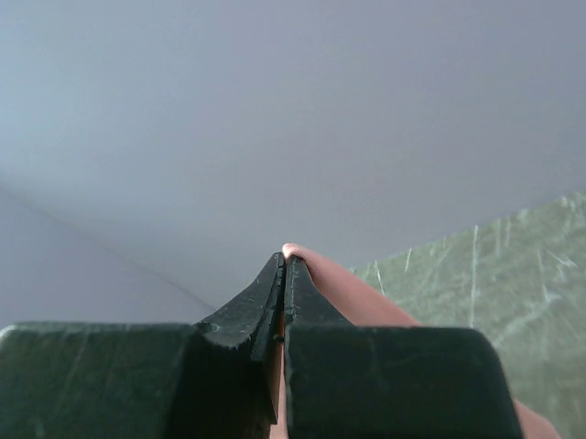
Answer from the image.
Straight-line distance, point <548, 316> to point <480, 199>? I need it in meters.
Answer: Approximately 0.236 meters
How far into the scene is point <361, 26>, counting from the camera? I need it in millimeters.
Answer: Approximately 475 millimeters
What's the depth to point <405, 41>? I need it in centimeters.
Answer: Approximately 48.5 centimeters
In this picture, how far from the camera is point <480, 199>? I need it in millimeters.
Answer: Approximately 697 millimeters
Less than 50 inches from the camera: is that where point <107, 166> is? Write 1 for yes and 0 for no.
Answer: 1
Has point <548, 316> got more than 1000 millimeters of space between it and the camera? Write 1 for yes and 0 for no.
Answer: 0
